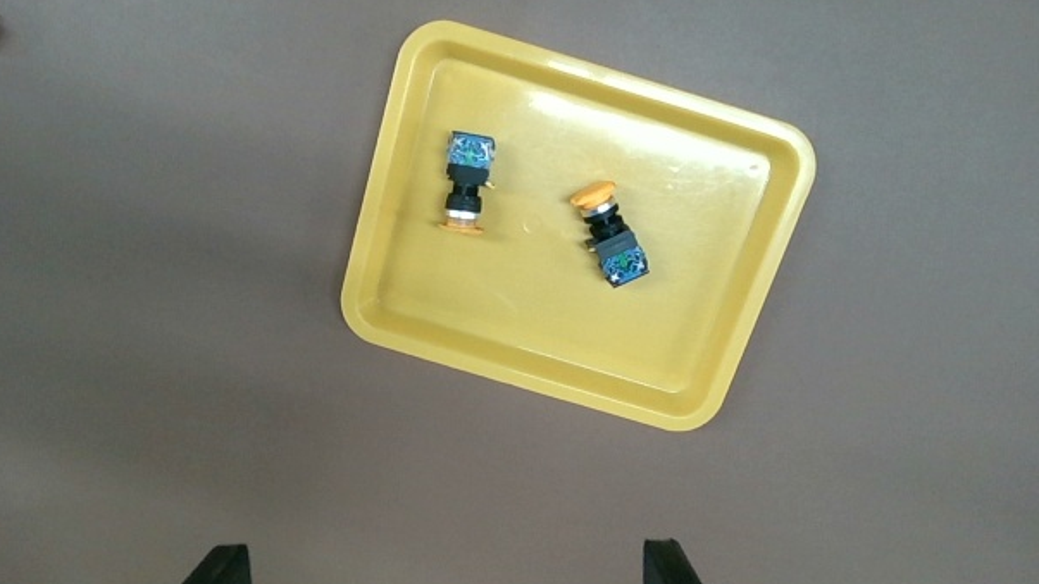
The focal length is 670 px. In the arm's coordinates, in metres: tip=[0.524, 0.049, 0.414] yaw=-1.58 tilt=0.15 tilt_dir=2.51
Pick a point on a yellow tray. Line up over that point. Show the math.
Yellow tray: pixel (512, 305)
Where the gripper would land: (516, 263)
Gap right in the picture ≈ -0.004 m
Gap up in the picture ≈ -0.037 m
Picture right, in the arm's axes = (cos(yaw), sin(yaw)) = (cos(-1.58), sin(-1.58)) = (-0.009, -1.000)
Picture up, in the arm's axes = (-sin(yaw), cos(yaw)) = (1.000, -0.009)
Move = gap right × picture right + gap up × picture up = -0.004 × (-0.009, -1.000) + (-0.037) × (1.000, -0.009) = (-0.037, 0.004) m
New position = tip + move = (0.524, 0.049) + (-0.037, 0.004) = (0.487, 0.053) m
Length of the move = √((-0.037)² + 0.004²) = 0.037 m
Already lined up (within 0.02 m)? 0.037 ≥ 0.02, so no
